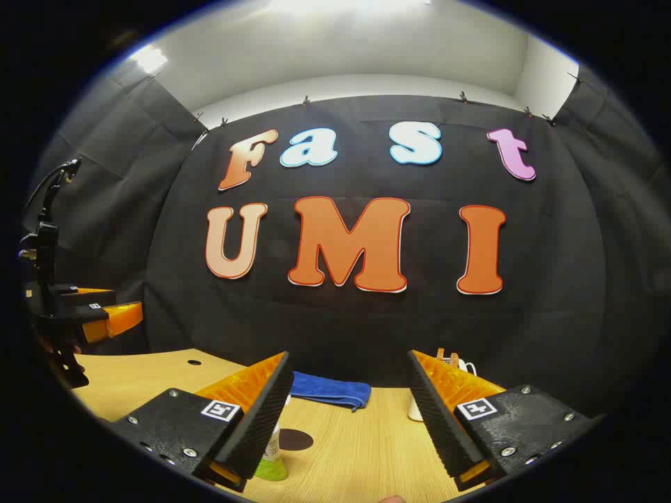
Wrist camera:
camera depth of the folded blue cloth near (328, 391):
50 cm
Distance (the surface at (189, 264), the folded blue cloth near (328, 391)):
70 cm
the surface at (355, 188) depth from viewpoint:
69 cm
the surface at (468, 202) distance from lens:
57 cm
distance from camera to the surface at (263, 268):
68 cm
